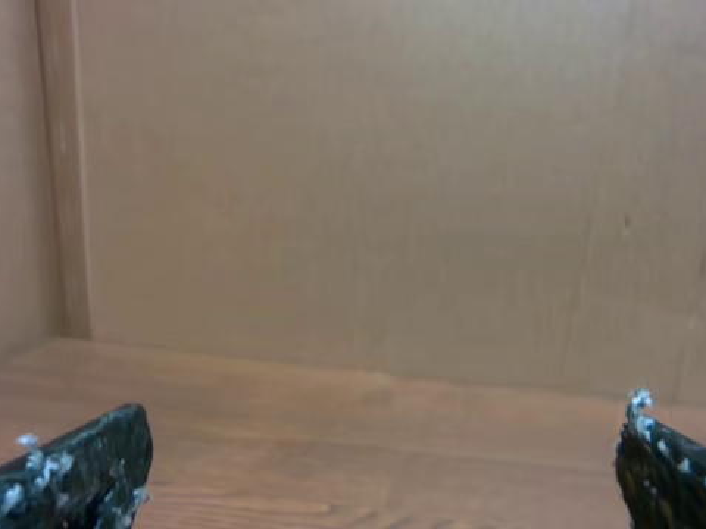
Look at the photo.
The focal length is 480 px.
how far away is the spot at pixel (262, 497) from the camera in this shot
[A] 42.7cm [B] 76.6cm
A
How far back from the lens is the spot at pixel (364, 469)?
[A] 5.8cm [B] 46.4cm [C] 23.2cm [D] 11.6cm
B
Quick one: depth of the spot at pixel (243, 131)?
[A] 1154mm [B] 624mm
B
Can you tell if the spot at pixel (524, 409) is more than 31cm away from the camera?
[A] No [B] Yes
B
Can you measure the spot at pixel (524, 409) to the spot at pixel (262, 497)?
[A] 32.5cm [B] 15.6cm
A
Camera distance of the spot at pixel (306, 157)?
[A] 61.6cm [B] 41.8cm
A
